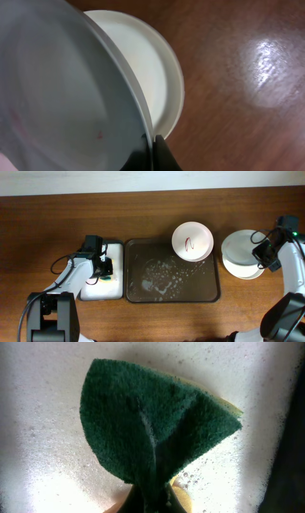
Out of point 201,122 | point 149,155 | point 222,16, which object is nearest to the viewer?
point 149,155

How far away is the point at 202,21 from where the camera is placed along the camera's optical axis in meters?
0.189

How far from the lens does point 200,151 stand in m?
0.221

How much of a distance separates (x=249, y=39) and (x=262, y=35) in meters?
0.016

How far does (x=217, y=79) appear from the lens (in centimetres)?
20.2

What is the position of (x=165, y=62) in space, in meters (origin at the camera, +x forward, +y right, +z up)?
(0.197, 0.017, 0.029)

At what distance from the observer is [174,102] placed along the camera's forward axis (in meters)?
0.203

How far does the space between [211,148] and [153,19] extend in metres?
0.191

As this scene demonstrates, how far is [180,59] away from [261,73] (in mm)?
107

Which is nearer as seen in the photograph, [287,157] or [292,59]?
[292,59]

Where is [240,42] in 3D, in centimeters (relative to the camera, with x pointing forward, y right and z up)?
(19.3, 11.0, 5.4)

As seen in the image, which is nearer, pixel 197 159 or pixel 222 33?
pixel 222 33

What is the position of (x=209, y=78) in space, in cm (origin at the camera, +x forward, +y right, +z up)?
(20.2, 7.4, 0.8)

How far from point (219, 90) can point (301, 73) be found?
10.5cm

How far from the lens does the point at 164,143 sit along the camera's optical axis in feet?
0.259

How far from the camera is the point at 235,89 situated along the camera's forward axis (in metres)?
0.204

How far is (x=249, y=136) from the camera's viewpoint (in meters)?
0.216

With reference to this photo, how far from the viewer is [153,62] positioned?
19.8 cm

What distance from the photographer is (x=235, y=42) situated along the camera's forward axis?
0.193 metres

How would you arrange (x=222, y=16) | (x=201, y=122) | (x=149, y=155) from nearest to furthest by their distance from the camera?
1. (x=149, y=155)
2. (x=222, y=16)
3. (x=201, y=122)

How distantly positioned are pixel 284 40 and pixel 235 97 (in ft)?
0.297

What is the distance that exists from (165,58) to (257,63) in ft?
0.385
